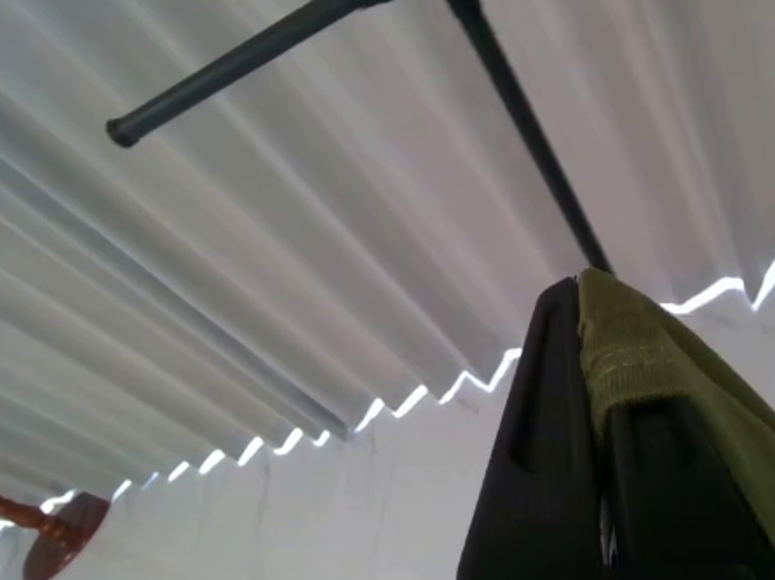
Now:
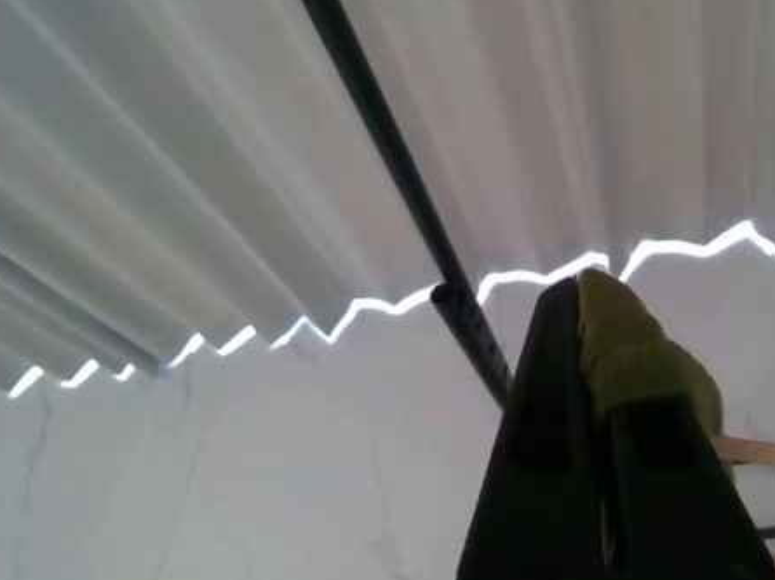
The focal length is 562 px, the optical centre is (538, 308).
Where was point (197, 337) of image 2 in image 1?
[378, 401]
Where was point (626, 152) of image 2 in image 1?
[743, 178]
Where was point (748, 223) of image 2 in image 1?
out of view
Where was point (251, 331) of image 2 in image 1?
[422, 390]
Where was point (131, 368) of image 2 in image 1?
[326, 434]
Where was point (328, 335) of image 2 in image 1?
[487, 385]
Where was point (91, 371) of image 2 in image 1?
[297, 439]
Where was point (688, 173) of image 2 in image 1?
out of view
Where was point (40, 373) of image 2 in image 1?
[261, 443]
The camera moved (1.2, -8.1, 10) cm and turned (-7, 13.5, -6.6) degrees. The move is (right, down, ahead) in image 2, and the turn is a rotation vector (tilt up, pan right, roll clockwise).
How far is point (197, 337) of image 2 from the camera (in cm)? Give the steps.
Same point in image 1: (378, 401)
Lens distortion: small
Corrected for the turn = (378, 401) rotated by (7, -13.5, 6.6) degrees = (218, 309)
Disparity in y = 309 - 337 = -28 px
Pixels from centre = 309 - 308 = 1 px
Depth = (focal length * move down - pixels from centre * move ahead) / disparity = (562 * (-8.1) - 1 * 10) / (-28) = (-4552.2 - 10) / (-28) = -4562.2 / (-28) = 162.9 cm
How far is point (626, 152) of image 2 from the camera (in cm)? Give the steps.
Same point in image 1: (743, 178)
Lens distortion: small
Corrected for the turn = (743, 178) rotated by (7, -13.5, 6.6) degrees = (624, 130)
Disparity in y = 130 - 152 = -22 px
Pixels from centre = 130 - 308 = -178 px
Depth = (focal length * move down - pixels from centre * move ahead) / disparity = (562 * (-8.1) - (-178) * 10) / (-22) = (-4552.2 - (-1780)) / (-22) = -2772.2 / (-22) = 126.0 cm
